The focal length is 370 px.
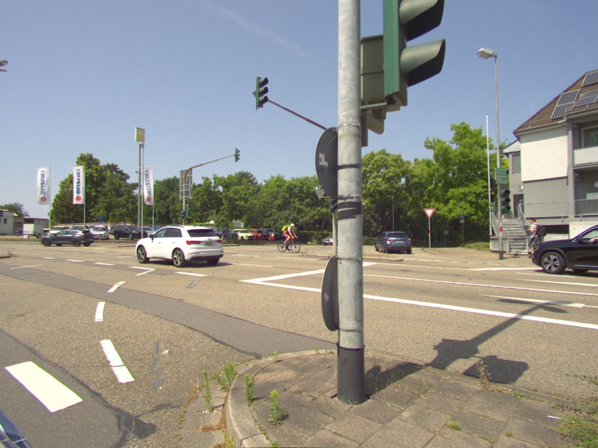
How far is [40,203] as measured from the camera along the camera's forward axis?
39583mm

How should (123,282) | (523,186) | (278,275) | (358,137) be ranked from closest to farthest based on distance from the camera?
(358,137), (123,282), (278,275), (523,186)

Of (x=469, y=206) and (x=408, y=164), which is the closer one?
(x=469, y=206)

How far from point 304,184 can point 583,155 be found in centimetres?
3131

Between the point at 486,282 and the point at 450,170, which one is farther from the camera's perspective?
the point at 450,170

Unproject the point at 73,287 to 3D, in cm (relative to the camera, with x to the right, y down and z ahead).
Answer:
(-576, 157, 931)

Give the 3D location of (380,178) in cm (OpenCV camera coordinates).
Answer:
(1325, -720, 6111)

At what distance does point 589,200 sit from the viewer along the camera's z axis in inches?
893

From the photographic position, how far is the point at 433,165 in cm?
3804

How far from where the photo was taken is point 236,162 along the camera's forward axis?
26508 mm

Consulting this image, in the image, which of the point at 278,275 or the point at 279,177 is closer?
the point at 278,275

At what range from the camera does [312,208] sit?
49.2 m

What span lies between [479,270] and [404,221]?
58987 mm

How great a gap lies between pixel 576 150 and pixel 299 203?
3122cm

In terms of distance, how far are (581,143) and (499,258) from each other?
10004 mm

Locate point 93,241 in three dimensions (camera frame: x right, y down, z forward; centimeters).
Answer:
(-1837, 151, 3274)

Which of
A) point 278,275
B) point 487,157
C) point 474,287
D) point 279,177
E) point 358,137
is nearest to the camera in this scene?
point 358,137

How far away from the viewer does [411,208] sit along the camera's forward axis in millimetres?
68897

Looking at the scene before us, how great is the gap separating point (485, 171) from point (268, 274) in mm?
28274

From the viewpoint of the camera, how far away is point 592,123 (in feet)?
73.9

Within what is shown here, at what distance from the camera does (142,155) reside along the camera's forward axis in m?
37.4

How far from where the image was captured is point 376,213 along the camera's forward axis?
2559 inches

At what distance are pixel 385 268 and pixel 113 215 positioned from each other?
6462cm
